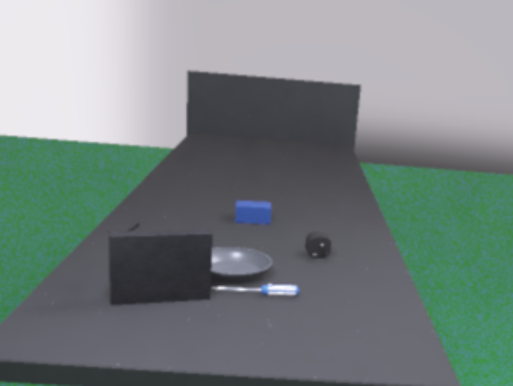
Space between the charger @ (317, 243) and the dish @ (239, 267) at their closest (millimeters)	90
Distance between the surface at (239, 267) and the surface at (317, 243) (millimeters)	150
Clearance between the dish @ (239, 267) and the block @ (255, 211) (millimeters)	209
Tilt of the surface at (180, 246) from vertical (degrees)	0
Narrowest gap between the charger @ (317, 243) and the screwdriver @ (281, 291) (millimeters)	151
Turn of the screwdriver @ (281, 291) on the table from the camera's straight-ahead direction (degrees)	88
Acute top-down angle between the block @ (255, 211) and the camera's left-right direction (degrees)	1
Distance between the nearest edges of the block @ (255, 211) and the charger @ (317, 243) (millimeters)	167
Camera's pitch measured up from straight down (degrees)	76
